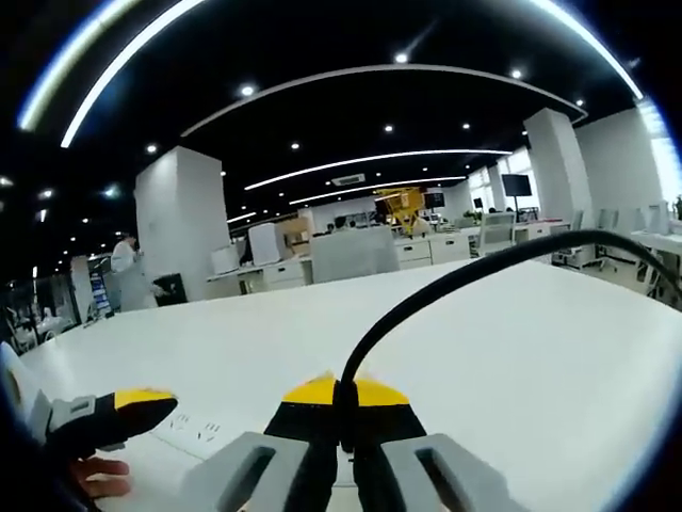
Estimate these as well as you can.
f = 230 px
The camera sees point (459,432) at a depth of 0.4 ft.
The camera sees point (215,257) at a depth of 7.5 ft.
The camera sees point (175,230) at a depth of 7.0 ft.
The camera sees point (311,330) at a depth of 1.2 ft.
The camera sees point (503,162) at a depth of 15.6 ft.
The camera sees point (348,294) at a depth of 1.8 ft.
